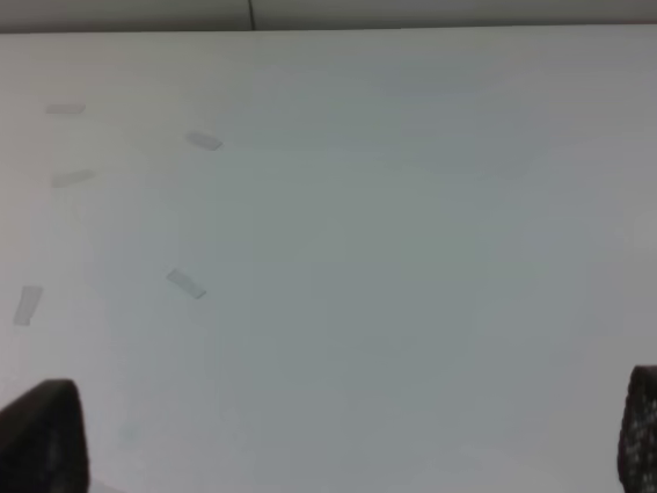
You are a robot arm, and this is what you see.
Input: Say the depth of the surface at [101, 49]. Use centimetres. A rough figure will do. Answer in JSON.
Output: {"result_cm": 63}
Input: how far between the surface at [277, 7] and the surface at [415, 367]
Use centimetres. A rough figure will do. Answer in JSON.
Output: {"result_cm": 42}
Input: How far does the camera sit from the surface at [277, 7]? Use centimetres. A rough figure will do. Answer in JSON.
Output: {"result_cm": 67}
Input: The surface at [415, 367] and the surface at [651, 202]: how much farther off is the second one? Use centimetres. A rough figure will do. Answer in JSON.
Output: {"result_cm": 10}
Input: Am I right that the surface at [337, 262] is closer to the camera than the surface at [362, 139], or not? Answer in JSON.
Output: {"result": true}
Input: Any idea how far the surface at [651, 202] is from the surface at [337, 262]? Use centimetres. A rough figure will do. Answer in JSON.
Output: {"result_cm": 22}
